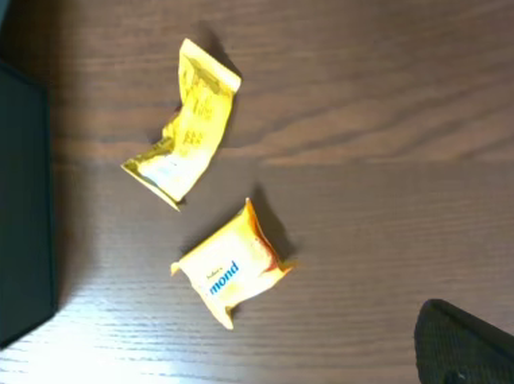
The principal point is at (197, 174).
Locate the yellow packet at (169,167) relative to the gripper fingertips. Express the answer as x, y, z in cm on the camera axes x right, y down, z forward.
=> -1.9, -3.9, 20.6
